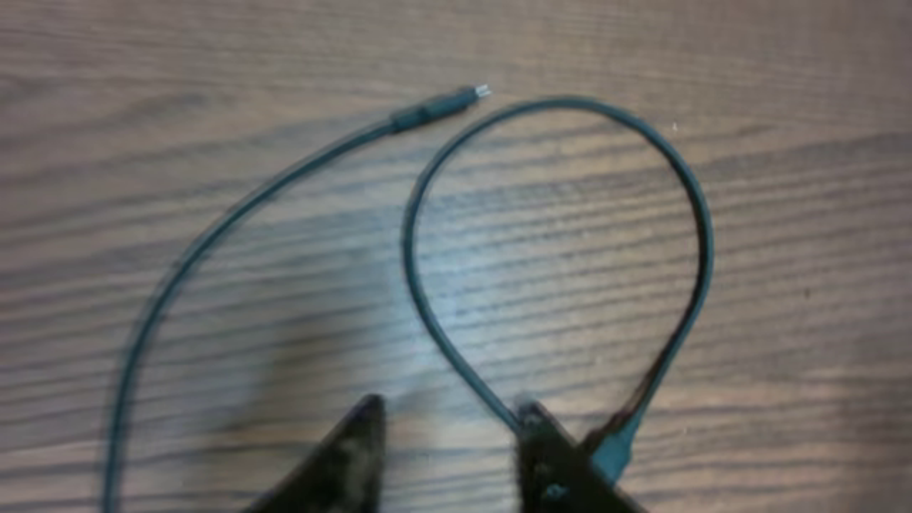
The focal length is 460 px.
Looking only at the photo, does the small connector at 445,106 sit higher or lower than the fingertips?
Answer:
The small connector at 445,106 is higher in the photo.
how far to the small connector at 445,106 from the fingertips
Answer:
The small connector at 445,106 is 131mm away.
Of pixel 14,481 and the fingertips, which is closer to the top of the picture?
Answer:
The fingertips are closer to the top edge than pixel 14,481.
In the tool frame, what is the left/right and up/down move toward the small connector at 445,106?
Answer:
Move the gripper 4mm left and 45mm up.
